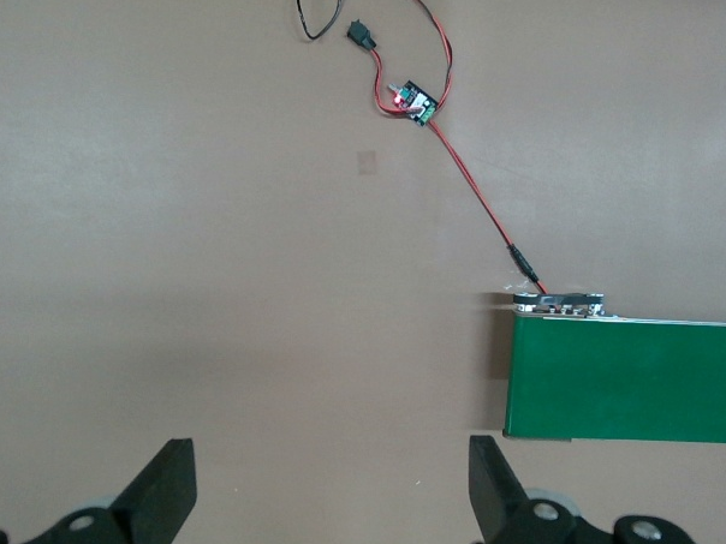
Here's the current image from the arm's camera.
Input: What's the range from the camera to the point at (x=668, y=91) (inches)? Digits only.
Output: 23.3
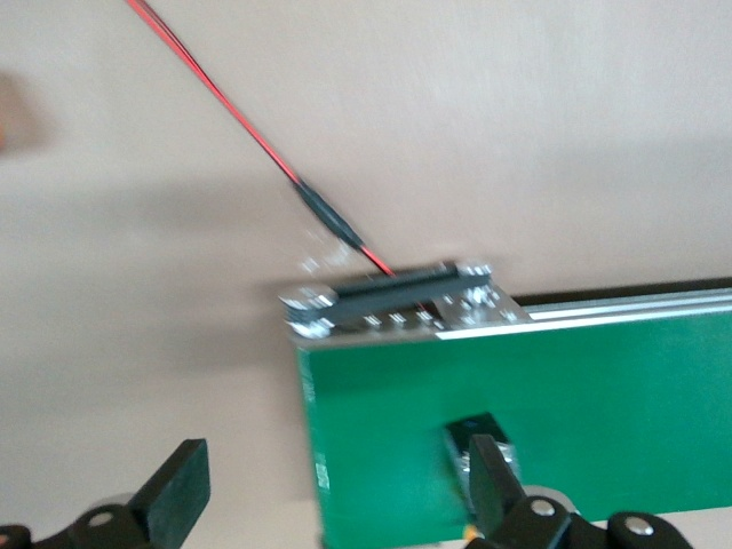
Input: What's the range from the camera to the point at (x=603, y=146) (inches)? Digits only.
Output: 11.3
